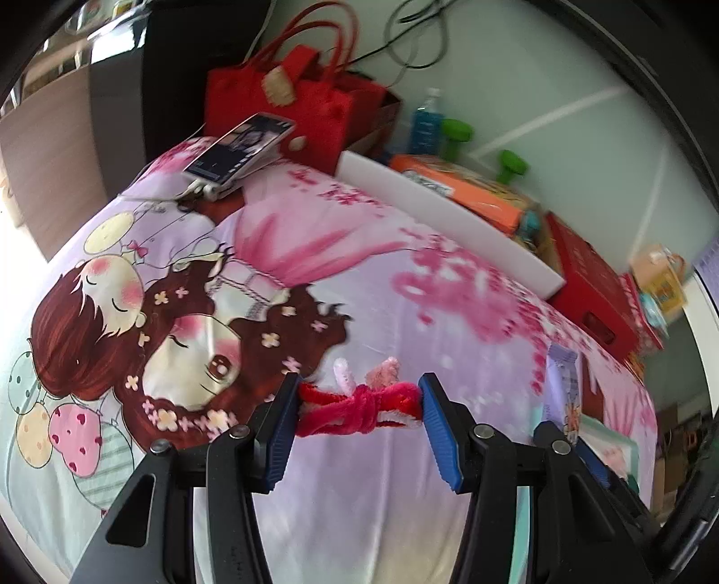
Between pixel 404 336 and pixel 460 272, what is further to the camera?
pixel 460 272

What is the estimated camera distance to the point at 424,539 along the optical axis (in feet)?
0.504

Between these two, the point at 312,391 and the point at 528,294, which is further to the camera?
the point at 528,294

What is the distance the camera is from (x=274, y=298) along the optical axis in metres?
0.232

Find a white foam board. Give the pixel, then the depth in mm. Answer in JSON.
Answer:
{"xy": [441, 202], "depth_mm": 359}

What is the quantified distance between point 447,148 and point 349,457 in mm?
600

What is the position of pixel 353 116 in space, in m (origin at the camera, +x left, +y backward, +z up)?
(0.007, -0.326, 0.277)

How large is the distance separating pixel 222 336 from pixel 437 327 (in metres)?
0.200

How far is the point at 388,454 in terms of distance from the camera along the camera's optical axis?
0.188m

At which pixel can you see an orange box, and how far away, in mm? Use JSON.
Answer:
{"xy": [467, 189], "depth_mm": 369}

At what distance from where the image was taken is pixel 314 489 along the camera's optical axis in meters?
0.159

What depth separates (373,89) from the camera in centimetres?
33.9

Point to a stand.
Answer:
(255, 163)

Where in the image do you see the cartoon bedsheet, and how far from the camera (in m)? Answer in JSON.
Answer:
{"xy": [179, 314], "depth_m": 0.194}

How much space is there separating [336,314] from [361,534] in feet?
0.599

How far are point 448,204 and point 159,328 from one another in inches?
14.82

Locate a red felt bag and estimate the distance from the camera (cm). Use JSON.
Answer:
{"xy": [292, 94], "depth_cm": 32.3}

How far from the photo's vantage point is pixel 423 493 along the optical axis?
6.95 inches

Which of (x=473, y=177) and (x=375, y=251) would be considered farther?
(x=473, y=177)

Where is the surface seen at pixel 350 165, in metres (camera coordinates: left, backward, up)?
(0.012, -0.367, 0.212)

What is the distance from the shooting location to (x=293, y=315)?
9.04 inches

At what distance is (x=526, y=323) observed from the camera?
322mm
